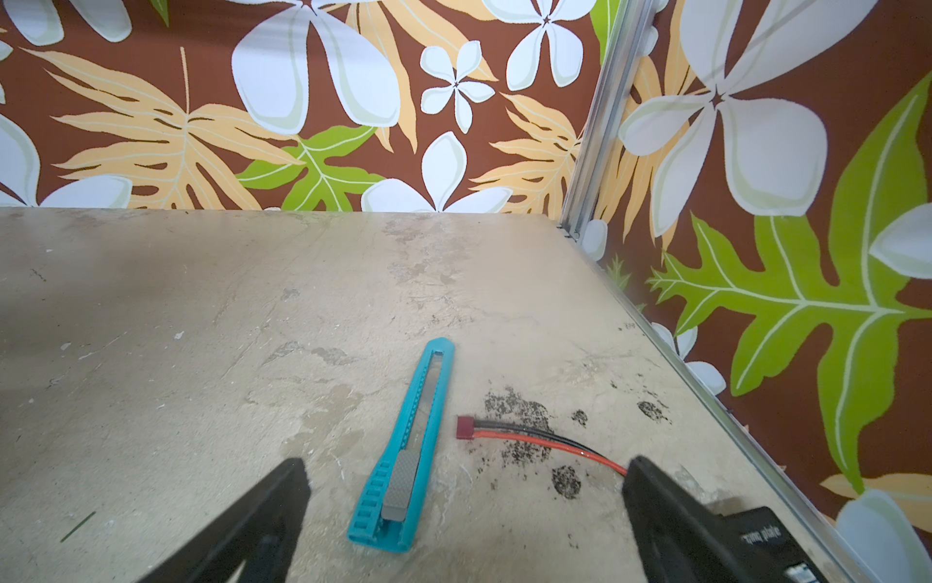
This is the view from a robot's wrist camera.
Question: lateral offset of the teal utility knife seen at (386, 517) from the gripper fingers?
(A) right: 0.041 m
(B) left: 0.041 m
Answer: (B)

Question: vertical offset, wrist-cam image, gripper line to the teal utility knife
(A) down: 0.085 m
(B) up: 0.085 m
Answer: (A)

Question: How much reach is still needed along the approach axis to get level with the teal utility knife?
(A) 0.020 m
(B) 0.005 m
(C) 0.039 m
(D) 0.010 m
Answer: (C)

